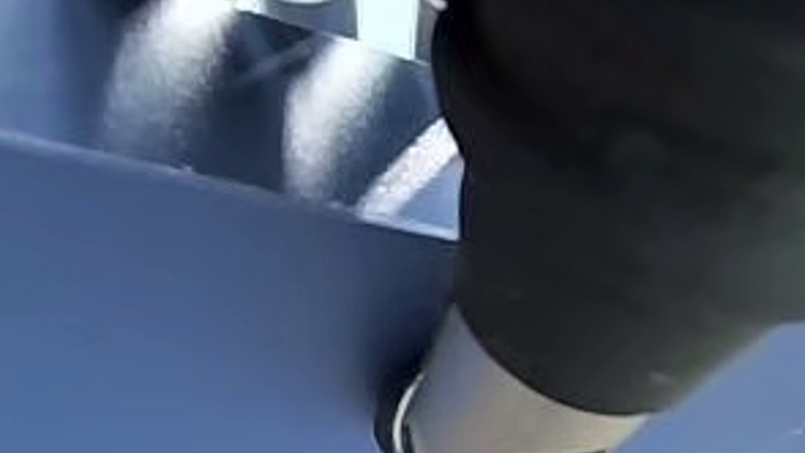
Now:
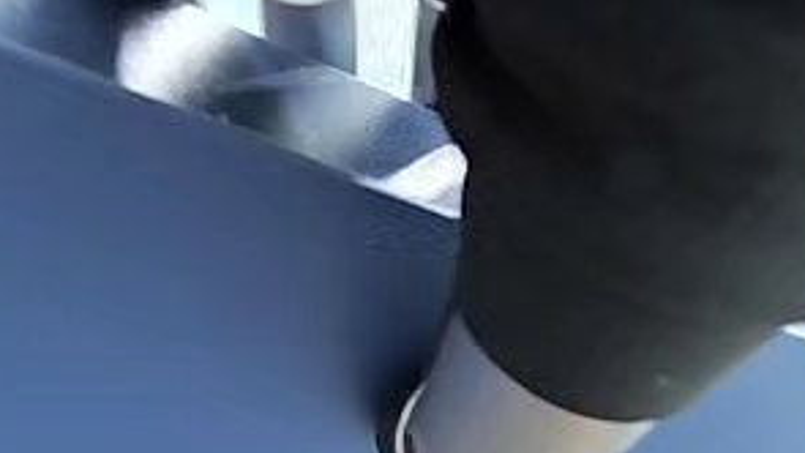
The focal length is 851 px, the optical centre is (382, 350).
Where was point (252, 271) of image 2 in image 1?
hidden
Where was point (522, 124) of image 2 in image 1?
on the gripper
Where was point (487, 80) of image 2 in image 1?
on the gripper
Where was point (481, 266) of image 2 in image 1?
on the gripper
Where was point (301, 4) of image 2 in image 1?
on the gripper
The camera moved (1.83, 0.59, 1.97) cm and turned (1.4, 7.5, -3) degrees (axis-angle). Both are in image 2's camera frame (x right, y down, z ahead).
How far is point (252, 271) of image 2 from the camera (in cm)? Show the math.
Match in image 1: hidden, so can't triangulate
Depth ≈ 10.4 cm
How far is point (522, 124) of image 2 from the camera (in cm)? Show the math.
Match in image 1: it moves with the camera, so can't triangulate
Depth ≈ 6.5 cm
